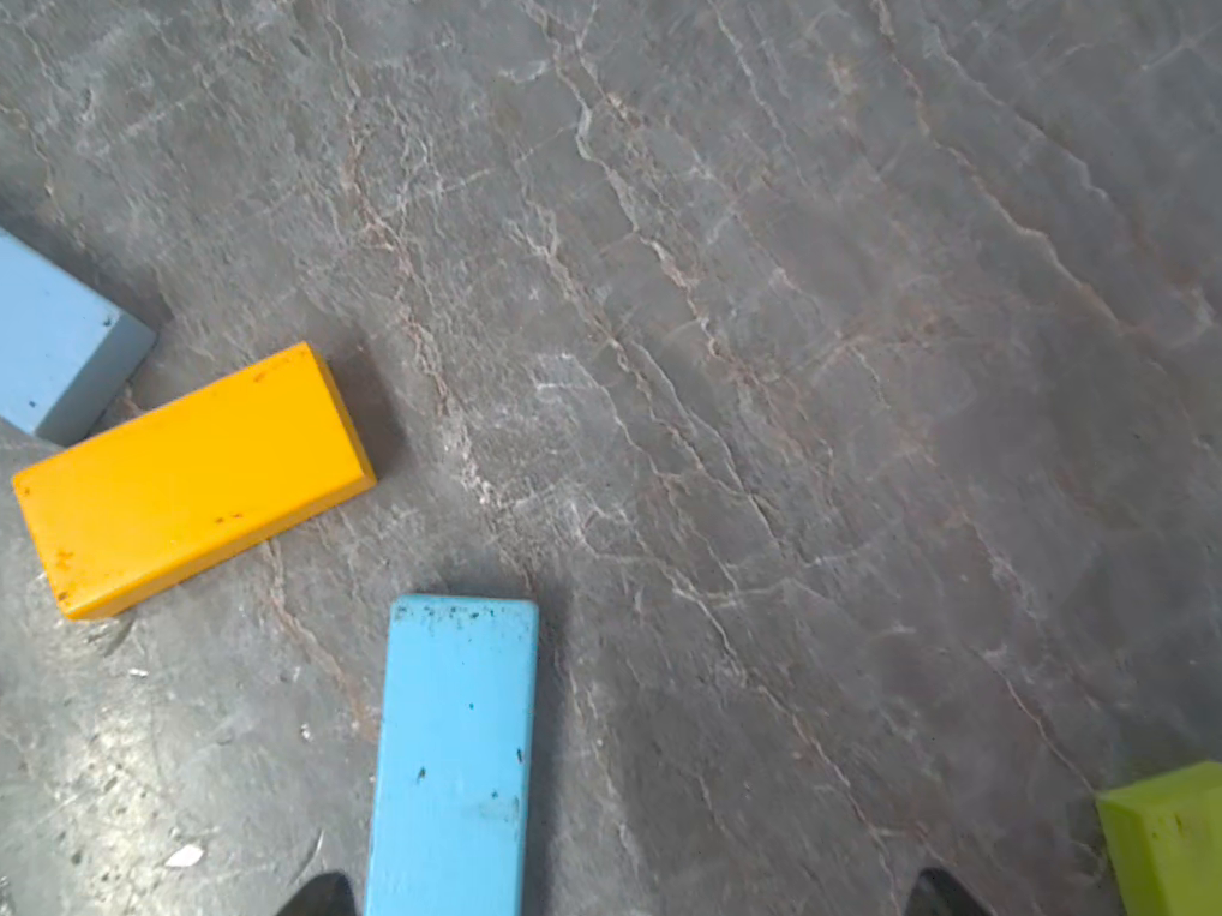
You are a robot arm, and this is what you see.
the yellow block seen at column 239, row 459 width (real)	0.03 meters.
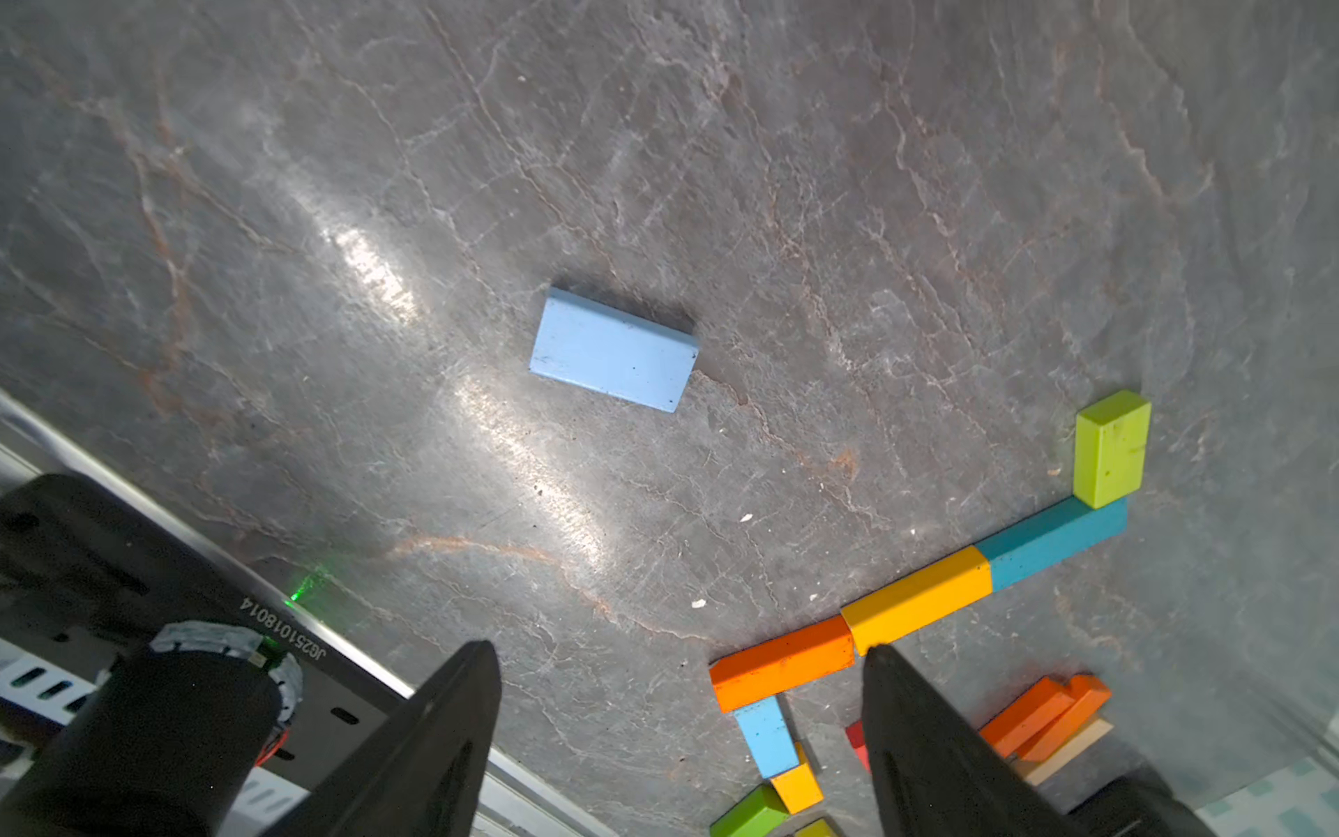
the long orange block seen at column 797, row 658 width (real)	0.03 meters.
